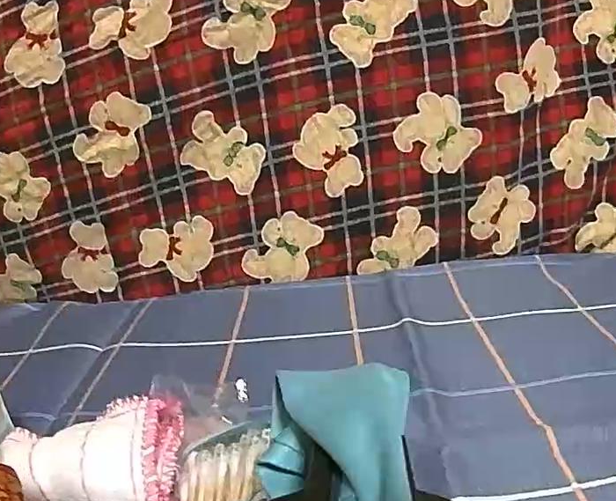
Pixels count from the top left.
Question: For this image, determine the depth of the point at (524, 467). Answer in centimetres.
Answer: Estimated at 22.4 cm.

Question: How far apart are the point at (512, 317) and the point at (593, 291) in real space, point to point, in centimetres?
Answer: About 9.0 cm apart.

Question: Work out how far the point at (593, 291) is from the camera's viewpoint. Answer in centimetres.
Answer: Its depth is about 40.0 cm.

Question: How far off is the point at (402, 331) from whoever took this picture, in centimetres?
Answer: 37.4 cm, roughly.

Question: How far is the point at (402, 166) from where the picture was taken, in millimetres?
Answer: Around 466 mm.

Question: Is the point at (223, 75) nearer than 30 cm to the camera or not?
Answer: no

